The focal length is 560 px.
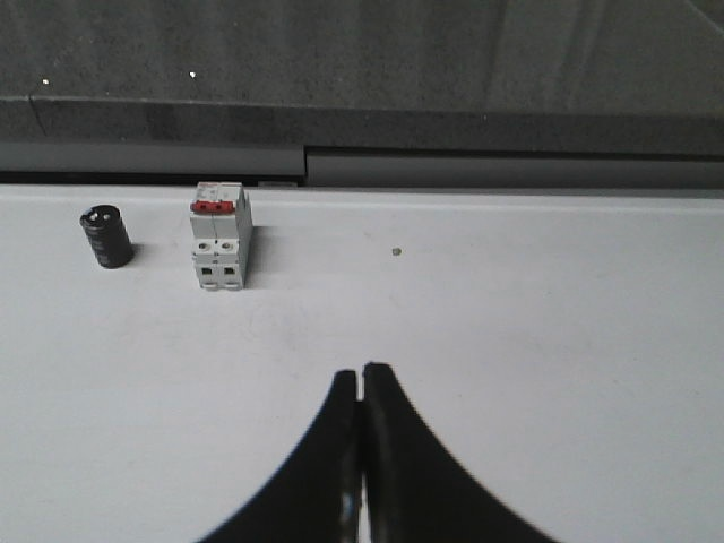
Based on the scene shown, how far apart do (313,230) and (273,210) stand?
48 mm

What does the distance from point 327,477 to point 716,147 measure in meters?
0.575

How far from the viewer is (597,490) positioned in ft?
1.151

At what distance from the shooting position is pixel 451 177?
561 millimetres

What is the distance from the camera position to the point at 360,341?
1.400 feet

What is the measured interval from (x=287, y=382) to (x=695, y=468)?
274 mm

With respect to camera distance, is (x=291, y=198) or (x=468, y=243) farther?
(x=291, y=198)

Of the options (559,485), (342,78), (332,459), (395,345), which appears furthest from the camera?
(342,78)

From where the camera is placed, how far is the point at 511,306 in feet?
1.506

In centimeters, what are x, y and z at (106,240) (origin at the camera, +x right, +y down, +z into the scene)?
(-20.1, -1.4, 44.8)

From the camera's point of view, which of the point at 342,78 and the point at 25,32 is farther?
the point at 25,32

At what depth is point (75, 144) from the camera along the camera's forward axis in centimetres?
52.9

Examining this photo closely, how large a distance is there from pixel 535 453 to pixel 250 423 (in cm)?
18.9

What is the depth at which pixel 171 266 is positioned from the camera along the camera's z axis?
0.476 m

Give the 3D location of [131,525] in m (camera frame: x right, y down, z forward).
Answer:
(-0.131, 0.155, 0.326)

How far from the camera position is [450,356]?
0.419 metres

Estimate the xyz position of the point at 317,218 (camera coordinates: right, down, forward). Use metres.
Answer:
(-0.039, -0.037, 0.528)

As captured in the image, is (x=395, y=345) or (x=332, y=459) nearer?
(x=332, y=459)

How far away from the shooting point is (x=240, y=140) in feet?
1.666

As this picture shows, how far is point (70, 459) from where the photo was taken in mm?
353

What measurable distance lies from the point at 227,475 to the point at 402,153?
33.1 centimetres

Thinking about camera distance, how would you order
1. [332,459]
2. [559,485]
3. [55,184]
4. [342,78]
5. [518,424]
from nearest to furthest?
[332,459] → [559,485] → [518,424] → [342,78] → [55,184]

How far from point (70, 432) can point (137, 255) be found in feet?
0.545
